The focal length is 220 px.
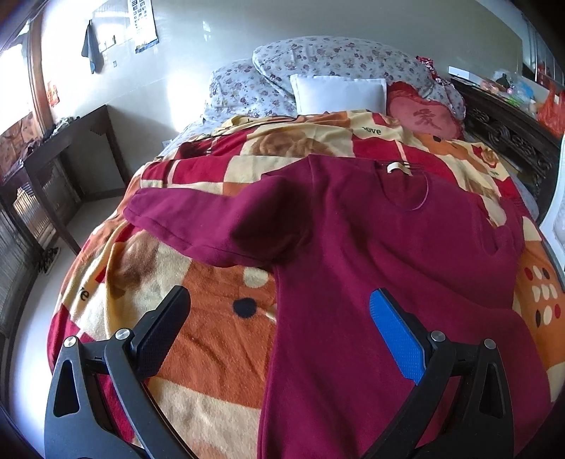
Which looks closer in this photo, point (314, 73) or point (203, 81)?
point (314, 73)

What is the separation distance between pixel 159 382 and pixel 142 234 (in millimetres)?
218

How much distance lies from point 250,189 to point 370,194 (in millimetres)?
177

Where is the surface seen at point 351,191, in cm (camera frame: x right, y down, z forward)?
(10.6, -5.9, 30.6)

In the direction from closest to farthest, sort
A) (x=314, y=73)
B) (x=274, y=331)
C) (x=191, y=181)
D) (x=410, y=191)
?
(x=274, y=331), (x=410, y=191), (x=191, y=181), (x=314, y=73)

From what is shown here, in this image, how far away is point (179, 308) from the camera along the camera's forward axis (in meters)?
0.09

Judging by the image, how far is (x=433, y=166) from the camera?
0.42 metres

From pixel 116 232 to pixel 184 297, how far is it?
1.047ft

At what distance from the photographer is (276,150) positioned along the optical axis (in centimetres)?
42.8

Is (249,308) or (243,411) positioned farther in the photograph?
(249,308)

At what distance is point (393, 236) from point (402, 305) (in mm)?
106

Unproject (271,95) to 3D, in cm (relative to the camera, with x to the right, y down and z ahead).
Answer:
(-3.7, -57.6, 79.9)

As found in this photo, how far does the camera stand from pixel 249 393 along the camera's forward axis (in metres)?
0.17

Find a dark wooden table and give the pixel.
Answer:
[60, 155]

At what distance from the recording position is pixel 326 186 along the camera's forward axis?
1.030 feet

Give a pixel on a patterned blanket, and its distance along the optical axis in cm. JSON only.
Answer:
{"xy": [198, 339], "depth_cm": 20.4}

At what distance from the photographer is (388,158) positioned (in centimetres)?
45.0

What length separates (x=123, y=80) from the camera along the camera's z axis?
92.3 cm

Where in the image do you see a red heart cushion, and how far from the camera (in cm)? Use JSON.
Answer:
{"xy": [424, 113], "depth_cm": 68.5}

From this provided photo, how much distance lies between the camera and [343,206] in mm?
294
